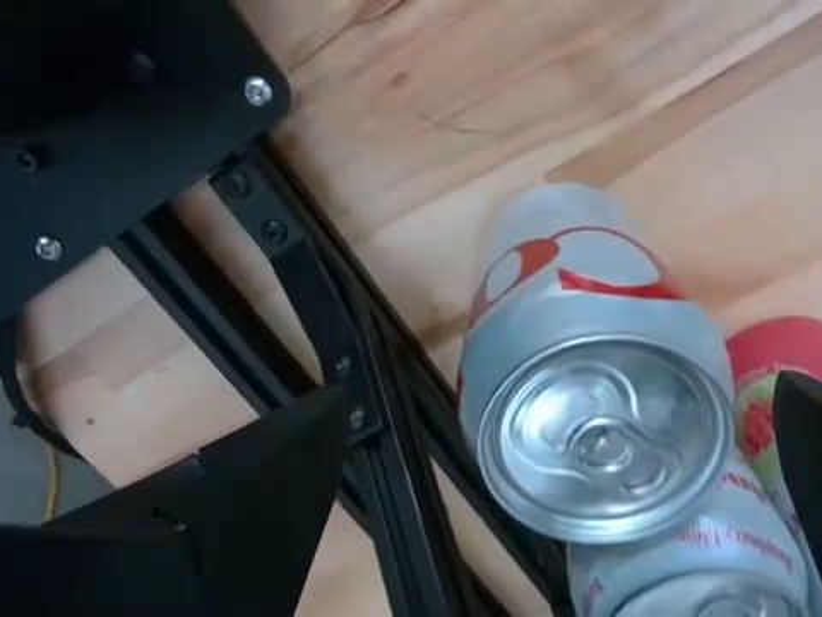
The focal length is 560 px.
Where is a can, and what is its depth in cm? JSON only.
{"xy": [595, 384], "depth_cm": 11.4}
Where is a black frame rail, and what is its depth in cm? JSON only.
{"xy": [370, 353], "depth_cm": 20.5}
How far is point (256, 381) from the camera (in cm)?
23.6
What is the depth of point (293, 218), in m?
0.202
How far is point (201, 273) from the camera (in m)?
0.222
